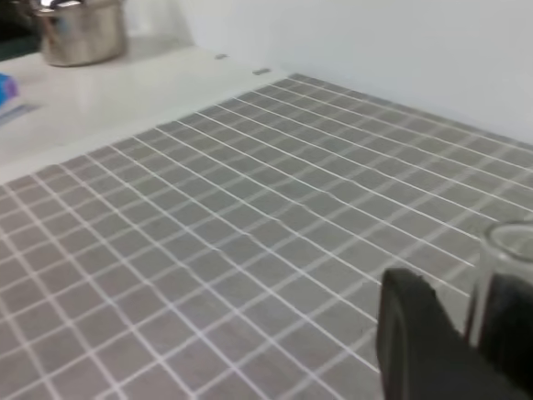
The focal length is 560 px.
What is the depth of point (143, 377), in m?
0.443
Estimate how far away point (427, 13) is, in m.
0.783
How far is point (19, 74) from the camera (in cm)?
124.4
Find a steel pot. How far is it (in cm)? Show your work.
Pixel: (76, 16)
Opposite edges: (32, 23), (123, 21)
Span in pixels = sqrt((123 - 32)**2 + (23 - 21)**2) = 91 px
Actual span ~ 20.5 cm
Depth = focal length * actual span / span in pixels = 560 * 20.5 / 91 = 126.2 cm
